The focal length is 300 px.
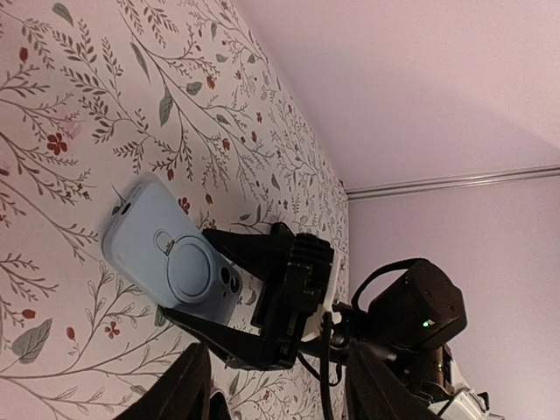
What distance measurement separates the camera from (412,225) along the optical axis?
0.891 meters

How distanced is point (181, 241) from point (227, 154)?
13.5 centimetres

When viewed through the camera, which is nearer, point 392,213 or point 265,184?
point 265,184

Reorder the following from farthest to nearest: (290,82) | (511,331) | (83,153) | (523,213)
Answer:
(523,213) > (511,331) > (290,82) > (83,153)

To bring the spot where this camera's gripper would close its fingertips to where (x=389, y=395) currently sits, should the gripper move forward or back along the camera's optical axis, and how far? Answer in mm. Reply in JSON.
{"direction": "back", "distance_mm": 34}

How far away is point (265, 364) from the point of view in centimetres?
19.3

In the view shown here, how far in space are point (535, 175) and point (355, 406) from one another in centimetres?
108.4

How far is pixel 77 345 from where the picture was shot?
0.469ft

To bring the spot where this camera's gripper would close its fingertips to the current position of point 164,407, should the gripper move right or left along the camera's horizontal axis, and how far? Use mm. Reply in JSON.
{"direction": "left", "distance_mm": 27}

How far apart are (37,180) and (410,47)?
0.558 metres

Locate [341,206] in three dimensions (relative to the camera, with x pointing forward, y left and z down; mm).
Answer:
(865, -189, 3)

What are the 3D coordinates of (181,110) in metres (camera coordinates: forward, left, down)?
(0.264, 0.091, -0.090)

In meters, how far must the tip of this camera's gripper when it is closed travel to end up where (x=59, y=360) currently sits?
0.141

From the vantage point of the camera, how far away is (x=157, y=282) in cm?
20.3

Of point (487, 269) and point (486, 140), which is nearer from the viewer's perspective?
point (486, 140)

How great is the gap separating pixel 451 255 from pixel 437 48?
623 mm

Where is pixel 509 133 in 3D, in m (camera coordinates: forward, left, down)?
(0.612, -0.618, -0.193)

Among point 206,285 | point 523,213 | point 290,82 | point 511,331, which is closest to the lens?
point 206,285

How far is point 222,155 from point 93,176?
16.6 cm

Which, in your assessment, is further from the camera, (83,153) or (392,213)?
(392,213)

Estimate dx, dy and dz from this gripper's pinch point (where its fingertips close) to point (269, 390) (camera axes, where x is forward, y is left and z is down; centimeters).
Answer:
(25.9, 1.1, 19.9)

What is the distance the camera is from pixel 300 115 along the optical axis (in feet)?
1.951

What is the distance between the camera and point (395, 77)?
20.46 inches

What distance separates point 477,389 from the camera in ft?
2.020

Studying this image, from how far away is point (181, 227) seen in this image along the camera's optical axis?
9.18 inches

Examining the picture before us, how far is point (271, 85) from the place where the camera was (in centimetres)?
47.4

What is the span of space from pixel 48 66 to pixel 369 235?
0.931 meters
